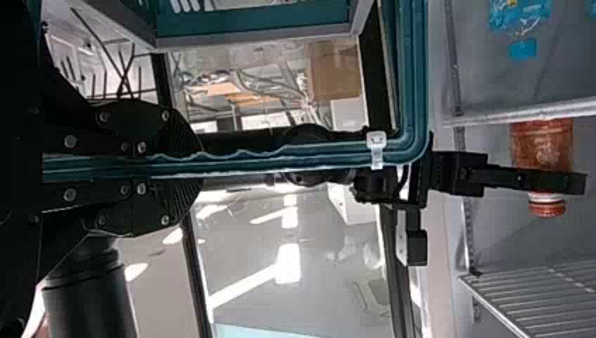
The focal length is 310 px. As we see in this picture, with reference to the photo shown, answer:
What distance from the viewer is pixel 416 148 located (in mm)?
144

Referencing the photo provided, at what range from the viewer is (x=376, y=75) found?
1.201 metres

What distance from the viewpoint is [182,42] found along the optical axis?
26.7 centimetres

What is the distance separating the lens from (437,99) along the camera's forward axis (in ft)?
1.842

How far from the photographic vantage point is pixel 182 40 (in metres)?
0.267

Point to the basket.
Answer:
(252, 21)
